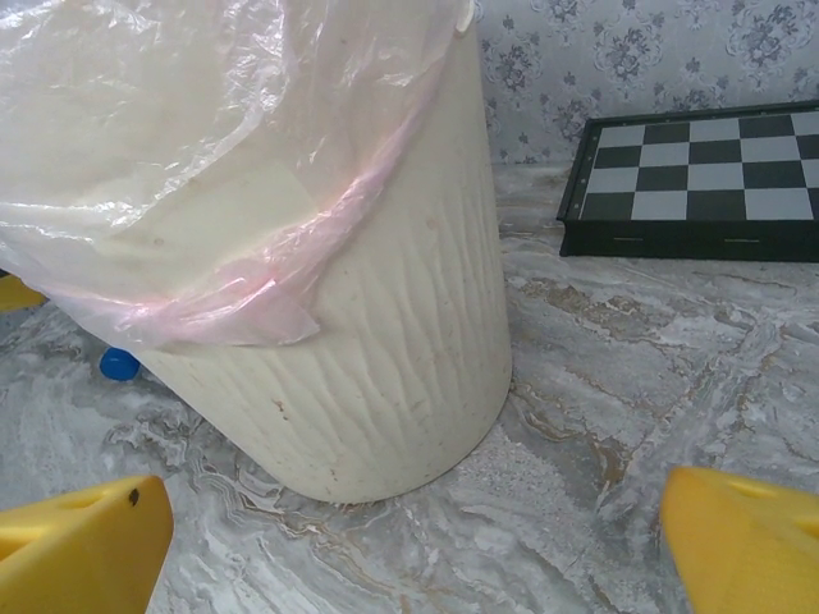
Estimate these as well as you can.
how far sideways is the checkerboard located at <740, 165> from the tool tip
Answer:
27.4 cm right
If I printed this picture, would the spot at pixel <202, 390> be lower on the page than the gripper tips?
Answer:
no
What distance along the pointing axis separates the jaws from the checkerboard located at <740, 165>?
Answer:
~35.2 cm
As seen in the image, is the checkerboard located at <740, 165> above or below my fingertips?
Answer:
above
